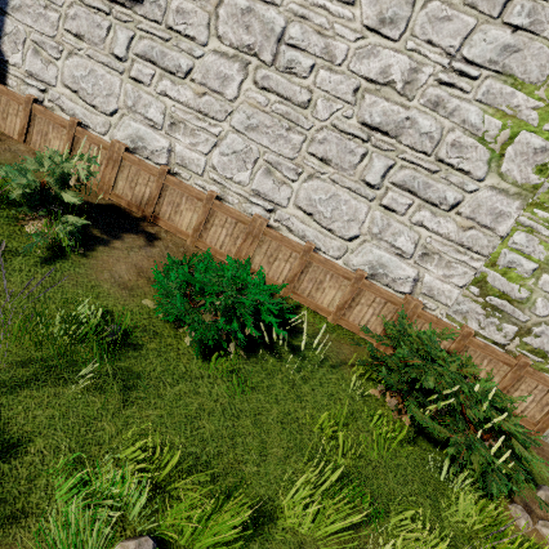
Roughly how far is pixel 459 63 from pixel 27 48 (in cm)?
765

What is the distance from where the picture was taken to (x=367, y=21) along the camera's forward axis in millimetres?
5806

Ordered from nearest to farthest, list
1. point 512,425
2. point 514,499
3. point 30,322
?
1. point 30,322
2. point 512,425
3. point 514,499

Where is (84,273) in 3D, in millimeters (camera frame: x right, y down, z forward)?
(-2731, -43, 5893)

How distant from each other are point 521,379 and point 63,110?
962 centimetres

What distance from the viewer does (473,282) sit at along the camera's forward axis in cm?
706

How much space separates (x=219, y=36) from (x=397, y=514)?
23.3 ft

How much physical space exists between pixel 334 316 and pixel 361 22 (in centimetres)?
491

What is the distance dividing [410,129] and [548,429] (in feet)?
18.5

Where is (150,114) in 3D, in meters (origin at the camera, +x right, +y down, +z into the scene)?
(-2.29, -2.96, 7.17)

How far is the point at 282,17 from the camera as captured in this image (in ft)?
19.8

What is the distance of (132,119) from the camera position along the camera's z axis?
7293mm

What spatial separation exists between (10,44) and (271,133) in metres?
5.38

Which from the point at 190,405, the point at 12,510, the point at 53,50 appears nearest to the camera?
the point at 12,510

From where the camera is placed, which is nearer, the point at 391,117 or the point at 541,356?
the point at 391,117

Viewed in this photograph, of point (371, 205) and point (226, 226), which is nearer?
point (371, 205)

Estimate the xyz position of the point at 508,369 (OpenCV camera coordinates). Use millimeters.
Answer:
(3957, 1539, 7393)

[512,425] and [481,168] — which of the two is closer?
[512,425]

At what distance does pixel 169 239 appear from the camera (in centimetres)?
767

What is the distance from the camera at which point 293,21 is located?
19.8ft

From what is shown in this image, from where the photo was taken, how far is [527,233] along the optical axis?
6.54 m

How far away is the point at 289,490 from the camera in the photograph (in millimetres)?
4650

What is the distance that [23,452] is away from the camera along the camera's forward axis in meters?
3.77
